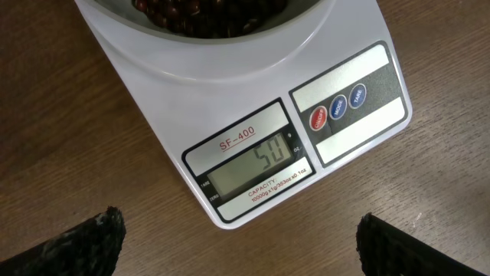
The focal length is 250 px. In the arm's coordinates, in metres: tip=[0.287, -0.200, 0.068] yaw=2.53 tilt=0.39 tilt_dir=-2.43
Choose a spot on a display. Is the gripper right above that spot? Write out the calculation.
Display: at (269, 154)
Where the gripper would land: (234, 185)
Offset right in the image ≈ 0.022 m
Offset up in the image ≈ 0.019 m
Image right, in the arm's axes = (cos(yaw), sin(yaw)) = (cos(2.53), sin(2.53)) = (-0.819, 0.574)
Image up, in the arm's axes = (-sin(yaw), cos(yaw)) = (-0.574, -0.819)
Move = offset right · image right + offset up · image up = 0.022 · (-0.819, 0.574) + 0.019 · (-0.574, -0.819) = (-0.029, -0.003) m
Target = tip + move = (0.287, -0.200) + (-0.029, -0.003) = (0.258, -0.203) m
Distance to move = √((-0.029)² + (-0.003)²) = 0.029 m
Lined up (within 0.02 m)? 0.029 ≥ 0.02, so no
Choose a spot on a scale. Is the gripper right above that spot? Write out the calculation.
Scale: at (269, 103)
Where the gripper would land: (234, 185)
Offset right in the image ≈ 0.020 m
Offset up in the image ≈ 0.050 m
Image right, in the arm's axes = (cos(yaw), sin(yaw)) = (cos(2.53), sin(2.53)) = (-0.819, 0.574)
Image up, in the arm's axes = (-sin(yaw), cos(yaw)) = (-0.574, -0.819)
Move = offset right · image right + offset up · image up = 0.020 · (-0.819, 0.574) + 0.050 · (-0.574, -0.819) = (-0.045, -0.029) m
Target = tip + move = (0.287, -0.200) + (-0.045, -0.029) = (0.242, -0.229) m
Distance to move = √((-0.045)² + (-0.029)²) = 0.054 m
Lined up (within 0.02 m)? 0.054 ≥ 0.02, so no
